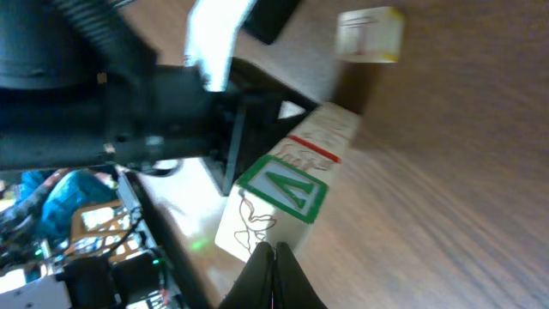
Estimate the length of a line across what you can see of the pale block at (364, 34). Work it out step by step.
Real span ≈ 4.4 cm
Edge pixels: (337, 34), (401, 34)
Span in pixels = 401 − 337 = 64 px
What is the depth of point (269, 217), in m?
0.094
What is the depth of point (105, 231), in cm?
179.1
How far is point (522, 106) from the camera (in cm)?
15.3
